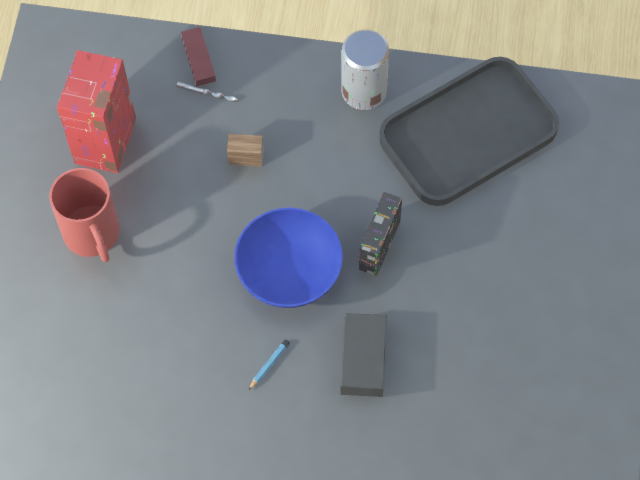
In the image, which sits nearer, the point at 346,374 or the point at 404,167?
the point at 346,374

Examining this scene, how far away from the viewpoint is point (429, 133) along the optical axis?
2352mm

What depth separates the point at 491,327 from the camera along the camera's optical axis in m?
2.230

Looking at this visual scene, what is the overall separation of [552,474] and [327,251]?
0.430 metres

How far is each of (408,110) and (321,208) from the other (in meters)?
0.195

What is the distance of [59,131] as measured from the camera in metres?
2.362

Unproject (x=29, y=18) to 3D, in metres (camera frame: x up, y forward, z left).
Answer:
(0.330, 2.442, 0.433)

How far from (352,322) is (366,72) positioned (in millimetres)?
351

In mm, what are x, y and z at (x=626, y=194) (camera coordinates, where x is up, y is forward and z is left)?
(64, 2312, -433)

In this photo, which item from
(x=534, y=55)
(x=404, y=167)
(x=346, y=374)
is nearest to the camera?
(x=346, y=374)

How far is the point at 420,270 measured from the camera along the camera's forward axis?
2.266 metres

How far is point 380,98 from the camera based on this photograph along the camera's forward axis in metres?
2.354

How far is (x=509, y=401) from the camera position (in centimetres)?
218.6

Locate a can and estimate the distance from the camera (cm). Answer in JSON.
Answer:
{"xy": [364, 69], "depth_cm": 226.3}

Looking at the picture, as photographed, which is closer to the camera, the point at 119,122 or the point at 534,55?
the point at 119,122

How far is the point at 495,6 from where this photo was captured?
11.176 feet

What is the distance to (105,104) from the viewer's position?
2.189 metres

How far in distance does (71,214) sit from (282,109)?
0.340 meters
